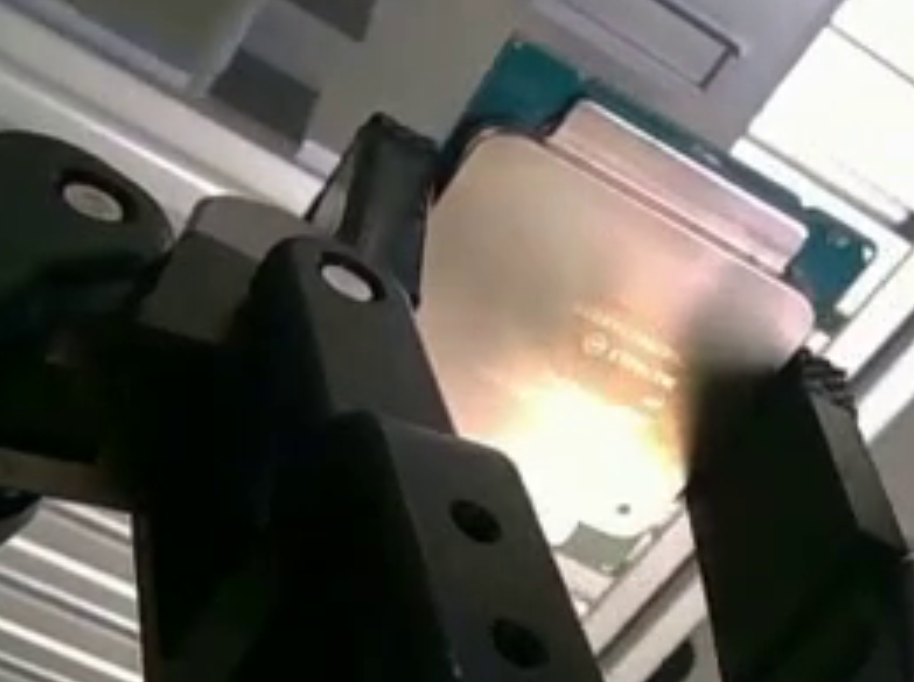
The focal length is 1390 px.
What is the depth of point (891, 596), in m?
0.114
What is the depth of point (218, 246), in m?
0.116
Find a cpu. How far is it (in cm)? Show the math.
Position in the image: (604, 330)
Endpoints: (436, 196), (680, 384)
Span in the image = sqrt((680 - 436)^2 + (384 - 196)^2) = 308 px
Real span: about 3.1 cm
Distance from the camera = focal length * real span / span in the image = 1390 * 3.1 / 308 = 14.0 cm
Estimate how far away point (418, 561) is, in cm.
7.9
